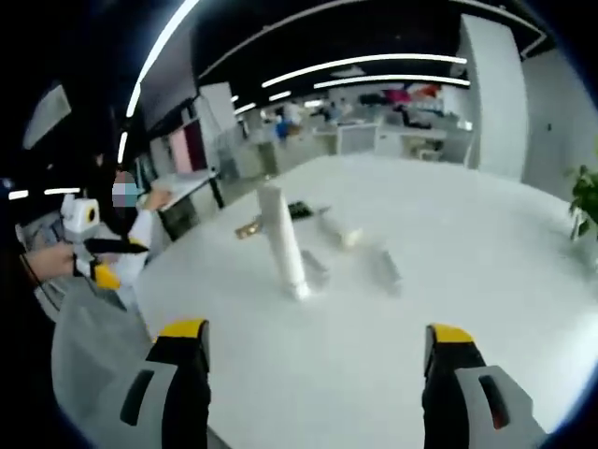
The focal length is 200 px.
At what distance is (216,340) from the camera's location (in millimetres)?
256

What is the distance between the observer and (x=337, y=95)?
162.58 inches

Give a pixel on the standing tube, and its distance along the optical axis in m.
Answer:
(283,240), 0.247 m

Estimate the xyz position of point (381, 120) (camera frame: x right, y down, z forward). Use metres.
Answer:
(1.607, -2.565, 3.737)

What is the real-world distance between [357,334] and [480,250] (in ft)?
1.06

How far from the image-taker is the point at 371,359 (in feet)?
0.67

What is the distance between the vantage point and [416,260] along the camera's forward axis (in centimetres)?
33.1

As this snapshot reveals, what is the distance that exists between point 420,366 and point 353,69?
18.262ft

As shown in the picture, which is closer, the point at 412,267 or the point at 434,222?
the point at 412,267

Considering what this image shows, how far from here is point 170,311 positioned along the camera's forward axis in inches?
12.33

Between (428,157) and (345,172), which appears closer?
(345,172)

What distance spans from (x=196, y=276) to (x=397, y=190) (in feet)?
2.07

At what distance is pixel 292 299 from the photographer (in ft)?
1.02

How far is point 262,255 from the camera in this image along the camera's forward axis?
42.5cm

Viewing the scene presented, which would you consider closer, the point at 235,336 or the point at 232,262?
the point at 235,336

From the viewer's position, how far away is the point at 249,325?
0.910ft

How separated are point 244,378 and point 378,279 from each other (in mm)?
261

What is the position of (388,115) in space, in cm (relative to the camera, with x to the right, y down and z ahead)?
(172.6, -262.7, 358.9)
